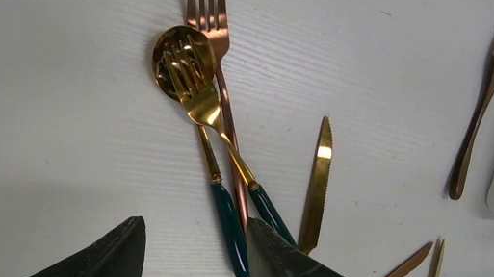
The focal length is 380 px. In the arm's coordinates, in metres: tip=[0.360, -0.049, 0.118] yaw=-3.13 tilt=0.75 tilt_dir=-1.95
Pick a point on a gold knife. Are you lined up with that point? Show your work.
Gold knife: at (319, 176)
Spot straight below the gripper: (145, 177)
Offset right in the picture ≈ 0.134 m
Offset up in the picture ≈ -0.010 m
Picture right, in the arm's axes = (cos(yaw), sin(yaw)) = (cos(-3.13), sin(-3.13)) = (-1.000, -0.012)
Picture up, in the arm's axes = (-sin(yaw), cos(yaw)) = (0.012, -1.000)
Move = offset right · picture right + offset up · picture up = 0.134 · (-1.000, -0.012) + (-0.010) · (0.012, -1.000) = (-0.134, 0.008) m
Target = tip + move = (0.360, -0.049) + (-0.134, 0.008) = (0.226, -0.041) m
Distance to move = √((-0.134)² + 0.008²) = 0.134 m
Lined up (within 0.02 m)? 0.134 ≥ 0.02, so no
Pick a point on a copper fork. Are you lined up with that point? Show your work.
Copper fork: at (206, 17)
Spot straight below the gripper: (145, 177)
Offset right in the picture ≈ 0.040 m
Offset up in the picture ≈ 0.099 m
Picture right, in the arm's axes = (cos(yaw), sin(yaw)) = (cos(-3.13), sin(-3.13)) = (-1.000, -0.012)
Picture up, in the arm's axes = (-sin(yaw), cos(yaw)) = (0.012, -1.000)
Move = offset right · picture right + offset up · picture up = 0.040 · (-1.000, -0.012) + 0.099 · (0.012, -1.000) = (-0.039, -0.099) m
Target = tip + move = (0.360, -0.049) + (-0.039, -0.099) = (0.321, -0.148) m
Distance to move = √((-0.039)² + (-0.099)²) = 0.106 m
Lined up (within 0.02 m)? 0.106 ≥ 0.02, so no
